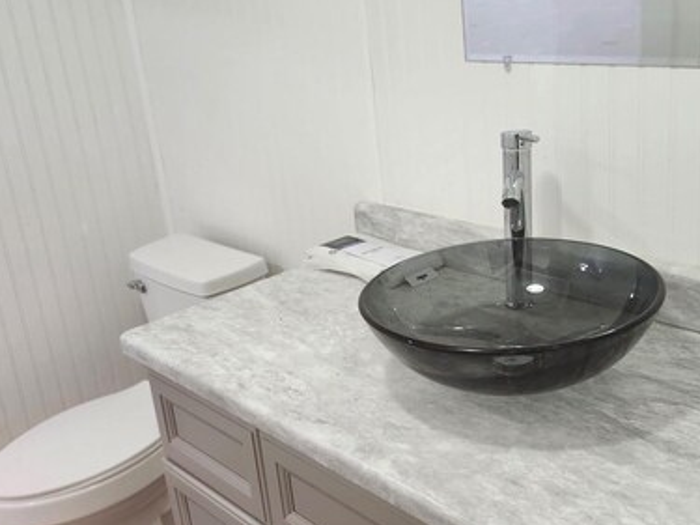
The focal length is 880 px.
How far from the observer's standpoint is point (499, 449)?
1.06 metres

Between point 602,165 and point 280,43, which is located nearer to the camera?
point 602,165

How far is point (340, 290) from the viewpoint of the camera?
1.63 meters

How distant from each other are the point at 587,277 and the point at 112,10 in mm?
1563

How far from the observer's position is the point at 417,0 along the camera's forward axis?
1.56 metres

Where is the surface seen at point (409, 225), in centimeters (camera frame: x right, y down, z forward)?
(12, -7, 170)

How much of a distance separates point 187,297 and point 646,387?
4.06 feet

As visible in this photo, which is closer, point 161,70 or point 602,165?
point 602,165

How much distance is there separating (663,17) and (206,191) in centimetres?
139

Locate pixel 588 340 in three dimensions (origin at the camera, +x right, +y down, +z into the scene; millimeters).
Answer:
(281, 92, 1017)

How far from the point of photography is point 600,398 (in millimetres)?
1139

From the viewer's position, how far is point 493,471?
3.33 ft

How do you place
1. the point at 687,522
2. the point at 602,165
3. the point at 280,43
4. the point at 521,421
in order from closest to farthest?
the point at 687,522, the point at 521,421, the point at 602,165, the point at 280,43

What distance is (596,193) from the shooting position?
4.52 feet

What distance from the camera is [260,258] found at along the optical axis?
2.12 meters

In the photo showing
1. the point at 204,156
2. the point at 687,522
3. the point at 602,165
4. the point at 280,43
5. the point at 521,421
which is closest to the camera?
the point at 687,522

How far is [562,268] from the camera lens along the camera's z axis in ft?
4.39

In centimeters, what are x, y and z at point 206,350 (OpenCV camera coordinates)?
(-23, 14, 143)

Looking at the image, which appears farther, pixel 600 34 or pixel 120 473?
pixel 120 473

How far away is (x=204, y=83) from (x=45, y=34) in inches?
16.8

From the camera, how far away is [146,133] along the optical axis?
96.6 inches

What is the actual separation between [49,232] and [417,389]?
4.73 feet

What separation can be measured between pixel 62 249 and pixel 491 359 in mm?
1638
